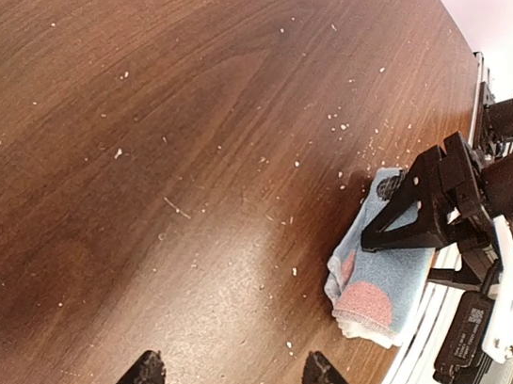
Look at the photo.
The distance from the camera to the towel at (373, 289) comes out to 19.2 cm.
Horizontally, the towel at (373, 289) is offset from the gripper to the right.
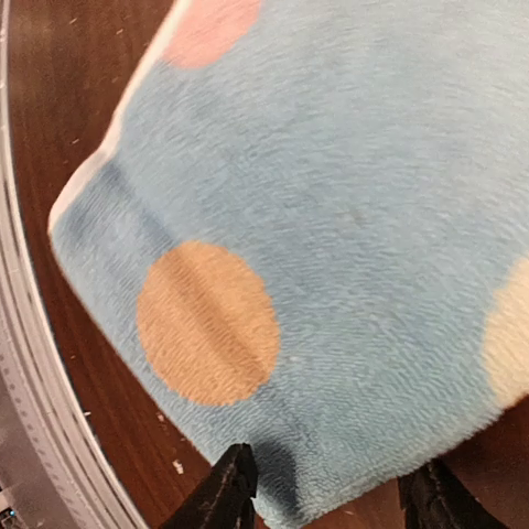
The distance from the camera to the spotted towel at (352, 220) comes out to 8.1 cm.
